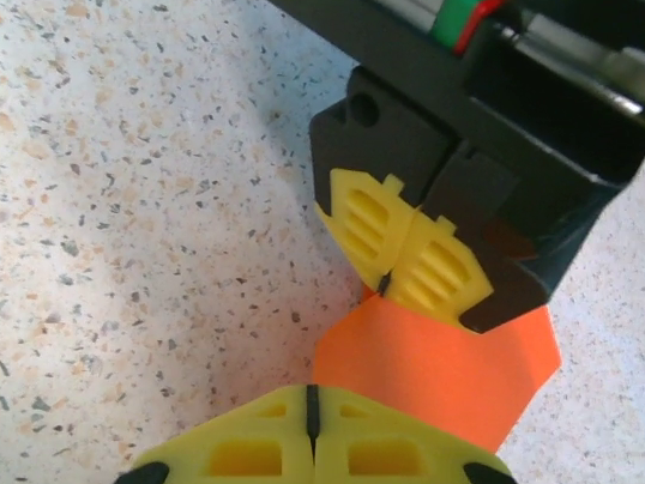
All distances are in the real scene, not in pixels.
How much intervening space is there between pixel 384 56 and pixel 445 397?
0.151 metres

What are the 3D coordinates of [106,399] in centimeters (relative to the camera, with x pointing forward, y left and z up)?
(11.6, 5.5, -4.0)

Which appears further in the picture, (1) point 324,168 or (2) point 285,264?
(2) point 285,264

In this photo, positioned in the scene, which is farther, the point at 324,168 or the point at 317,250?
the point at 317,250

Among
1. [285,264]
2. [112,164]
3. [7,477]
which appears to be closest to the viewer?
[7,477]

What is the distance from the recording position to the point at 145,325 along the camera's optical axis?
0.409 ft

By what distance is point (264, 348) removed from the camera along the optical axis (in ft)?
0.476

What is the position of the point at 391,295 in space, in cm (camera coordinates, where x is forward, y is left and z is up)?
(13.3, -1.9, -1.5)

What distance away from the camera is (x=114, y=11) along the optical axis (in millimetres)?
130

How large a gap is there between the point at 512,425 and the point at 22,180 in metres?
0.213

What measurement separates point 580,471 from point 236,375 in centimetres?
20.8

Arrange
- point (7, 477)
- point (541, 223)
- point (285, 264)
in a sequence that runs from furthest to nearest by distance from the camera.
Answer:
1. point (285, 264)
2. point (7, 477)
3. point (541, 223)

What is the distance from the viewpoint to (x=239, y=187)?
0.147m

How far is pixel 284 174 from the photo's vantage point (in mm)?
159

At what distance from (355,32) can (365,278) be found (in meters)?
0.081

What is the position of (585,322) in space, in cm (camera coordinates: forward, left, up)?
(27.1, -15.0, -4.6)

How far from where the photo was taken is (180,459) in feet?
0.205

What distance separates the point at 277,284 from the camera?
0.151 meters

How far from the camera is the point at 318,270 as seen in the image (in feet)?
0.531

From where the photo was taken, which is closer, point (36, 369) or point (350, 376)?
point (36, 369)

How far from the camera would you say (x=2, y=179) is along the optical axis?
10.9 centimetres

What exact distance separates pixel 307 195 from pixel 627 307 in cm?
25.6
